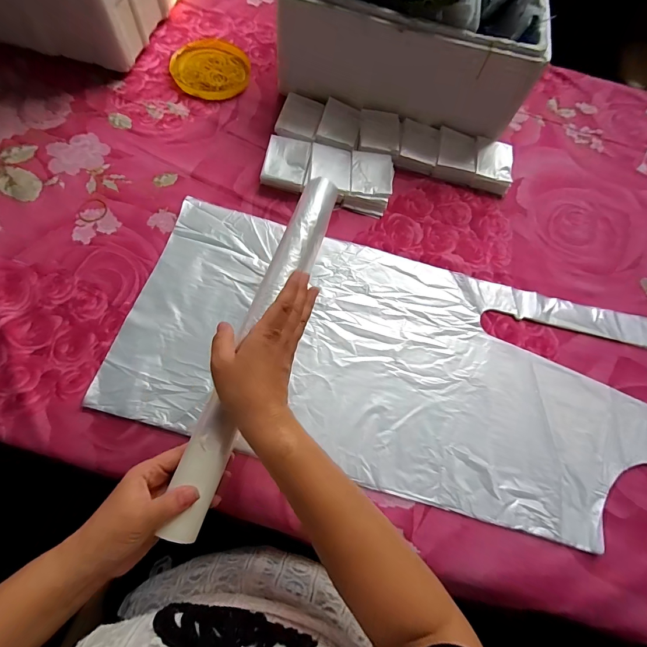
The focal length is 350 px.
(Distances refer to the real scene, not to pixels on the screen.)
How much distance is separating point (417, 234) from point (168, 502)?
46.2 cm

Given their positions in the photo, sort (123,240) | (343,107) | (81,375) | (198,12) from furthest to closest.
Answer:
1. (198,12)
2. (343,107)
3. (123,240)
4. (81,375)

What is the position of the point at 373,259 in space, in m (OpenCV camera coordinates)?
(0.073, -0.093, 0.506)

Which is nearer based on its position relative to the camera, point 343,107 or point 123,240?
point 123,240

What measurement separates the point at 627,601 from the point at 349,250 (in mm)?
514

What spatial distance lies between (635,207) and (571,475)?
18.34 inches

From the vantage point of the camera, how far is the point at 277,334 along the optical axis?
0.32 meters

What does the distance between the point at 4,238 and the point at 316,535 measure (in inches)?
21.04

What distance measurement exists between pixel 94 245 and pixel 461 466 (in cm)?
55.4

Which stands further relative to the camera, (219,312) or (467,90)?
(467,90)

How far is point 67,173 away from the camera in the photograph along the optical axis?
0.51 m

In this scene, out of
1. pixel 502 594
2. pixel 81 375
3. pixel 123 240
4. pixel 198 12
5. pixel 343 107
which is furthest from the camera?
pixel 198 12

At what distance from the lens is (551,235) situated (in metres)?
0.56

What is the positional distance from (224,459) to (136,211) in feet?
1.25

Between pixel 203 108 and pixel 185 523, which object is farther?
pixel 203 108

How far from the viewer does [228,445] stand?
0.32m

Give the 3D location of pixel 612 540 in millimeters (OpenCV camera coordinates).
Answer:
(327, 245, 395)

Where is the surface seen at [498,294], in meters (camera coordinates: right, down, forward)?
(0.250, -0.041, 0.502)

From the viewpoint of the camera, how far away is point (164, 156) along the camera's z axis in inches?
21.15

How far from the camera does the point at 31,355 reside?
1.376 ft

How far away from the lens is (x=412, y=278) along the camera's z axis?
1.653ft

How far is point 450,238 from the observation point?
0.54 metres

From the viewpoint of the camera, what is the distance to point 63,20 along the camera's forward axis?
0.55 metres
